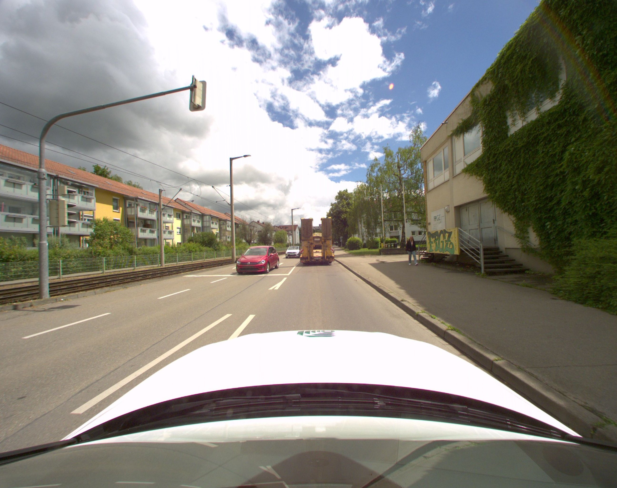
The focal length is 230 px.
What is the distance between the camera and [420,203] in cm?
2696

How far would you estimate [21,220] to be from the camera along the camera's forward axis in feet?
59.8

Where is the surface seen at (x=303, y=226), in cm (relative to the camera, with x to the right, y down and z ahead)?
(-64, -117, 1647)

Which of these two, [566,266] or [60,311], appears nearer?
[566,266]

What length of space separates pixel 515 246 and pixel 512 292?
14.1 ft

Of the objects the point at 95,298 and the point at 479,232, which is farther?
the point at 479,232

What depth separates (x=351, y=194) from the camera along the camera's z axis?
3181 centimetres

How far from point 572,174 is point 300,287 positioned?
8369mm

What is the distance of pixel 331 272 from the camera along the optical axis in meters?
13.1

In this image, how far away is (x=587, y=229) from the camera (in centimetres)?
562

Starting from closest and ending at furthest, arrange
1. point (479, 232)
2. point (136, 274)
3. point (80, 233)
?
point (479, 232), point (136, 274), point (80, 233)

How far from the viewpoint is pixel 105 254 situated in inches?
731

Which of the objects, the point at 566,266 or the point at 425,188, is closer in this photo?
the point at 566,266

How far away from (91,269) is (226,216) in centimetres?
5146

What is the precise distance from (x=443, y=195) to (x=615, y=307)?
11.6m

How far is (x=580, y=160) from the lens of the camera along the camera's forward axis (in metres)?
5.74

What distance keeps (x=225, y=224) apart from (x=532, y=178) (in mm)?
58029

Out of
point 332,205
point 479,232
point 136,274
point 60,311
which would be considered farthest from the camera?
point 332,205

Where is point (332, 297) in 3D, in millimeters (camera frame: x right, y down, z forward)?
(590, 1614, 6835)

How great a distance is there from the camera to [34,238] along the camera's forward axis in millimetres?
20376

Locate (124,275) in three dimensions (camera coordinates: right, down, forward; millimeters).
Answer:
(-13033, 2211, 15983)

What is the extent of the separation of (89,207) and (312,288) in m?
28.0

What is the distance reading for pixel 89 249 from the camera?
68.6 ft
